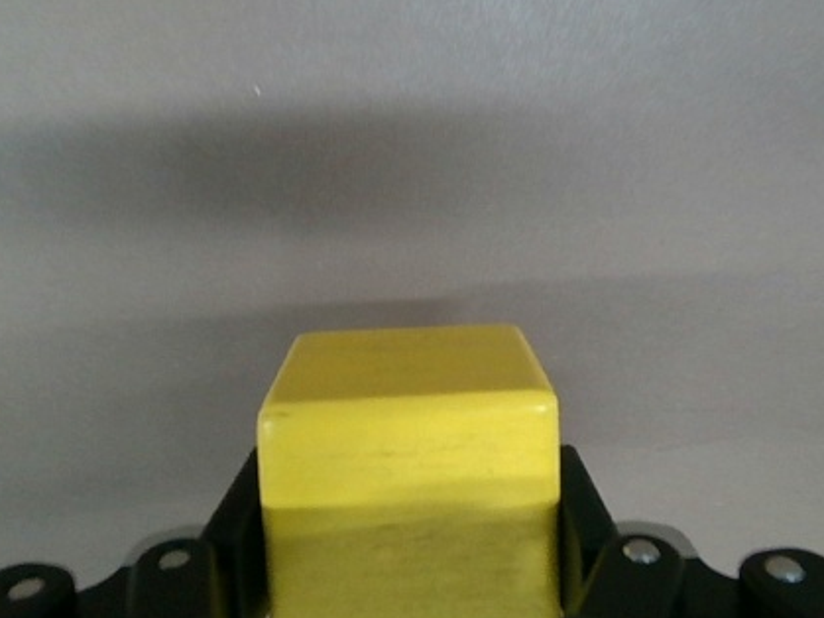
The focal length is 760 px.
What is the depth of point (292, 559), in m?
0.12
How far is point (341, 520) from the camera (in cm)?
12.1
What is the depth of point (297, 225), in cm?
20.7
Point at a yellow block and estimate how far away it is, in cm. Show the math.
Pixel: (408, 441)
Endpoints: (264, 506), (557, 494)
Span in the image = √((557 − 264)² + (506 − 494)²) = 293 px
Real span ≈ 4.8 cm
Depth = focal length × real span ÷ span in the image = 760 × 4.8 ÷ 293 = 12.5 cm
